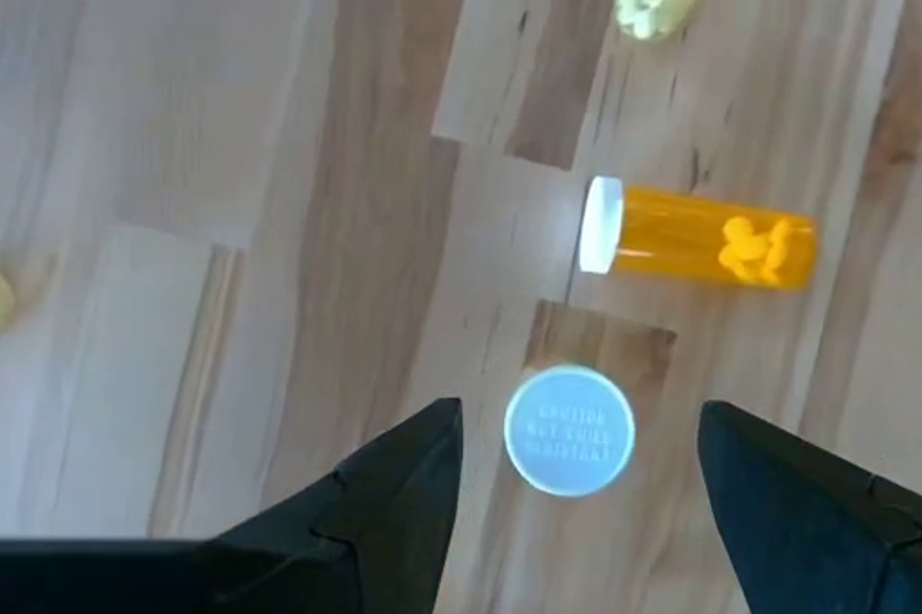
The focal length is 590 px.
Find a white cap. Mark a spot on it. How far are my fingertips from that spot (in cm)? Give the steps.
Where the fingertips would meet: at (592, 429), depth ≈ 11.0 cm
White cap: at (600, 233), depth ≈ 16.6 cm
Ahead = object depth − fingertip depth = 16.6 − 11.0 = 5.6 cm
Right of the fingertips ≈ 0.7 cm
Down from the fingertips ≈ -4.6 cm
Straight-line distance = √(ahead² + right² + down²) = √(5.6² + 0.7² + (-4.6)²) = 7.3 cm
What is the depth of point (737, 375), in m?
0.18
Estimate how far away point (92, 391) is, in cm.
17.3
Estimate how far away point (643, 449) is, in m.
0.18
